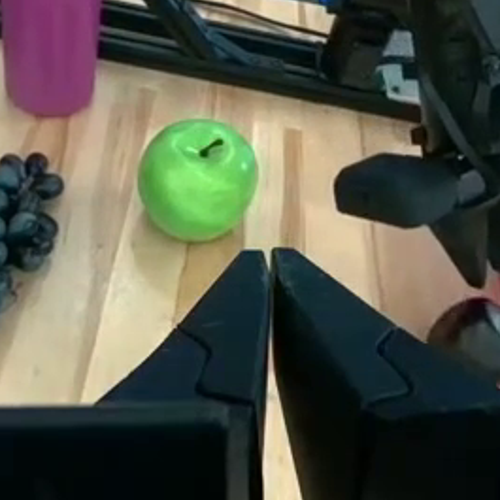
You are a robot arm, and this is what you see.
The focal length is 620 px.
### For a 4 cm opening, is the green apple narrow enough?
No

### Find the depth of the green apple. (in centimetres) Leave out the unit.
38.8

